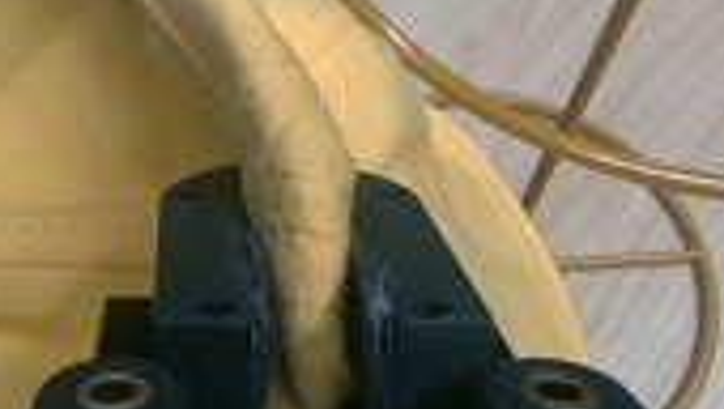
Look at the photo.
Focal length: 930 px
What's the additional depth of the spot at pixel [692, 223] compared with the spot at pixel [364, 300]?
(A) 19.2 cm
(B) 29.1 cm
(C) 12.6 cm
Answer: B
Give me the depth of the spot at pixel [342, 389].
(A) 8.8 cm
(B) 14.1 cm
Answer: A
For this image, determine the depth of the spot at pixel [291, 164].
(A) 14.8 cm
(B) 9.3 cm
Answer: B
